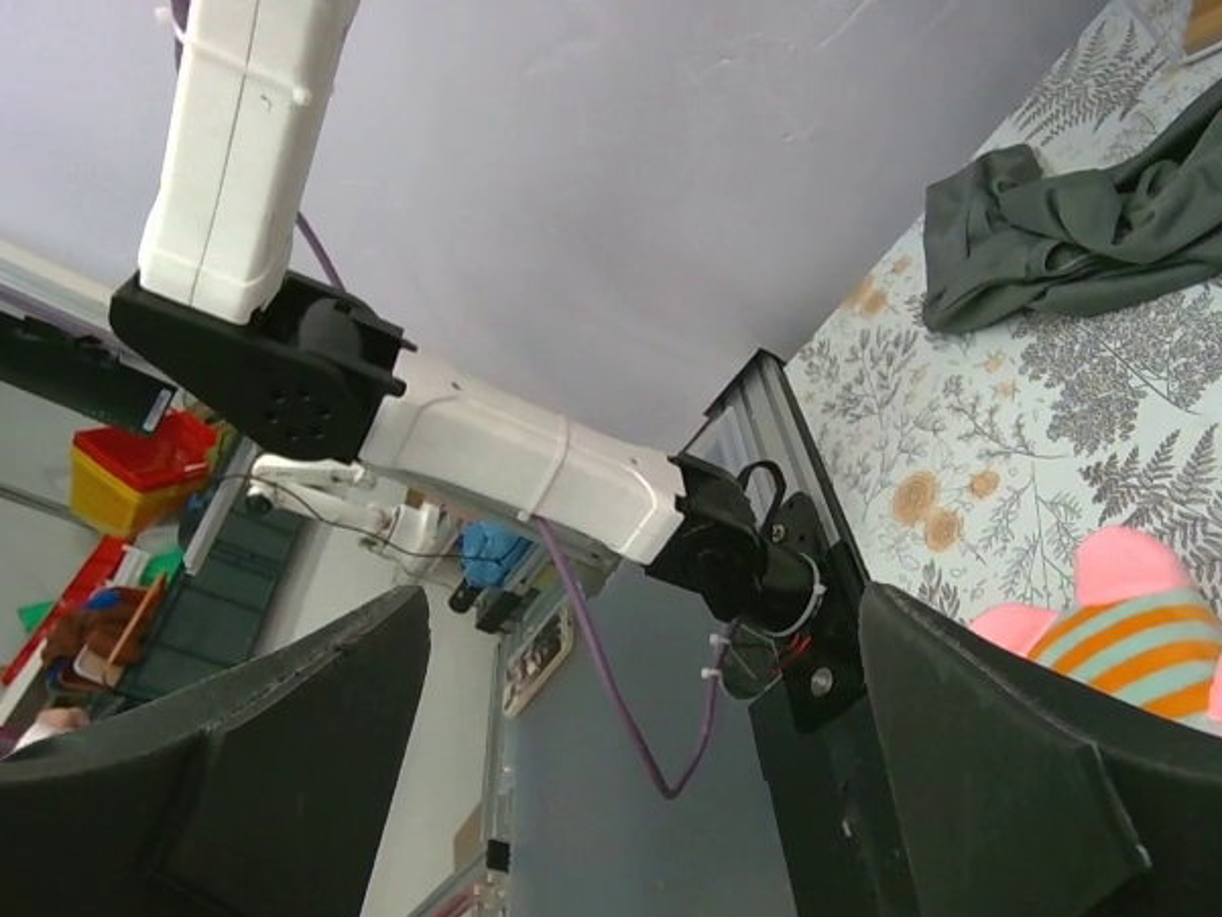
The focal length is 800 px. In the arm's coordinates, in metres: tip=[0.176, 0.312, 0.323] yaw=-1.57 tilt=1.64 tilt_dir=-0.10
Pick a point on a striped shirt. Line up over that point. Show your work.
Striped shirt: pixel (1145, 649)
Going straight down, the gripper lands: right of the picture
Error right in the picture ≈ 0.002 m
Error up in the picture ≈ 0.092 m
Picture right, in the arm's axes = (cos(yaw), sin(yaw)) = (cos(-1.57), sin(-1.57)) = (0.001, -1.000)
Picture up, in the arm's axes = (-sin(yaw), cos(yaw)) = (1.000, 0.001)
Move = error right * picture right + error up * picture up = 0.002 * (0.001, -1.000) + 0.092 * (1.000, 0.001) = (0.092, -0.002) m
Target = tip + move = (0.176, 0.312) + (0.092, -0.002) = (0.268, 0.310) m
Distance to move = sqrt(0.092^2 + (-0.002)^2) = 0.092 m
Already lined up (within 0.02 m)? 0.092 >= 0.02, so no
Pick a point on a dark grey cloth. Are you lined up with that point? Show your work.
Dark grey cloth: pixel (1090, 242)
Going straight down, the gripper lands: right of the picture
Error right in the picture ≈ 0.078 m (measured in the arm's xy plane; from this camera angle, the point appears left of the landing spot)
Error up in the picture ≈ 0.336 m
Picture right, in the arm's axes = (cos(yaw), sin(yaw)) = (cos(-1.57), sin(-1.57)) = (0.001, -1.000)
Picture up, in the arm's axes = (-sin(yaw), cos(yaw)) = (1.000, 0.001)
Move = error right * picture right + error up * picture up = 0.078 * (0.001, -1.000) + 0.336 * (1.000, 0.001) = (0.336, -0.078) m
Target = tip + move = (0.176, 0.312) + (0.336, -0.078) = (0.512, 0.234) m
Distance to move = sqrt(0.336^2 + (-0.078)^2) = 0.345 m
Lined up (within 0.02 m)? 0.345 >= 0.02, so no
